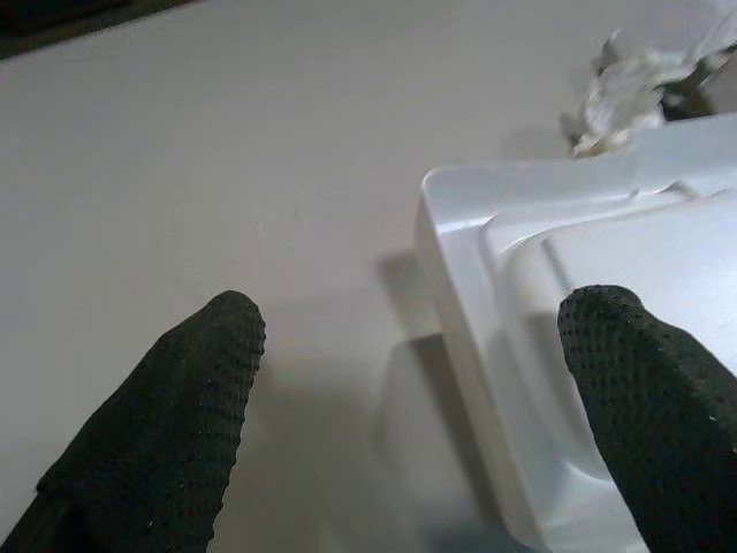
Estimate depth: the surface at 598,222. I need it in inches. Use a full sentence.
In this image, the depth of the surface at 598,222 is roughly 4.9 inches.
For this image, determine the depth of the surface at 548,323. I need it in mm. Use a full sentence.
The surface at 548,323 sits 113 millimetres from the camera.
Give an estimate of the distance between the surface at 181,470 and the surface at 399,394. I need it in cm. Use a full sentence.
Taking depth into account, the surface at 181,470 and the surface at 399,394 are 10.3 centimetres apart.
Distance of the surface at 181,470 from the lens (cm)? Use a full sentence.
The surface at 181,470 sits 6.3 centimetres from the camera.
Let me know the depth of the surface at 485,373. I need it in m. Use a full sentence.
From where the picture was taken, the surface at 485,373 is about 0.107 metres away.
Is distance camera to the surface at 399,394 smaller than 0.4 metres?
Yes.
